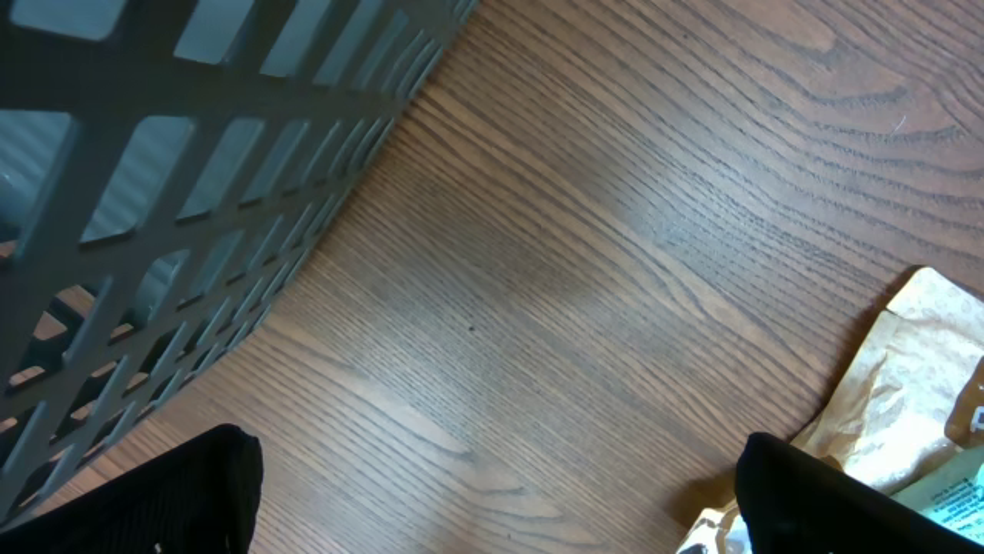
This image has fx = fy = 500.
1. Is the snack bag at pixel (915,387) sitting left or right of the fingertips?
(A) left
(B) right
B
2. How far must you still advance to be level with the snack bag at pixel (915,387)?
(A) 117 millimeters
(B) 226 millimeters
A
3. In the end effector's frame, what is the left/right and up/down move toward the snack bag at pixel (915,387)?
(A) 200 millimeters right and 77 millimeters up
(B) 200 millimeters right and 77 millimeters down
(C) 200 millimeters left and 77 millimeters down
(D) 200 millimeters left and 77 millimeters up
B
